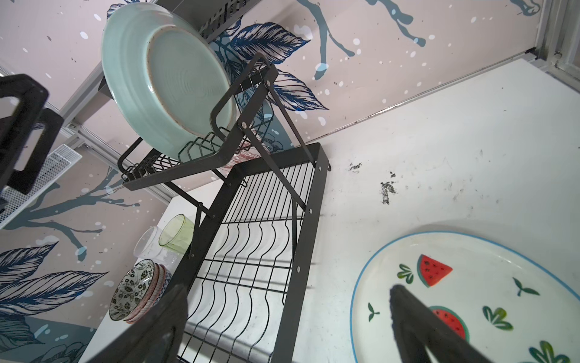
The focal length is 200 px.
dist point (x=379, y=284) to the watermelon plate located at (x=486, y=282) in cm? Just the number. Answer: 10.7
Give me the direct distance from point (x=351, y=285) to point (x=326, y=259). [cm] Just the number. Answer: 5.7
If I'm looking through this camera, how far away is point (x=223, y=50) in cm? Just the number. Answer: 49.4
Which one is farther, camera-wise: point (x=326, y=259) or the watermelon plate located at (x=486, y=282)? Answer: point (x=326, y=259)
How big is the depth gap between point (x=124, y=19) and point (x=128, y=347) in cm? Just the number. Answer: 16.2
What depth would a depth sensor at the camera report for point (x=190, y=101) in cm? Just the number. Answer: 27.7
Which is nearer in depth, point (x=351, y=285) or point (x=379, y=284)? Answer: point (x=379, y=284)
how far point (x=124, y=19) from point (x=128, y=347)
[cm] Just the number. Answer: 30.0
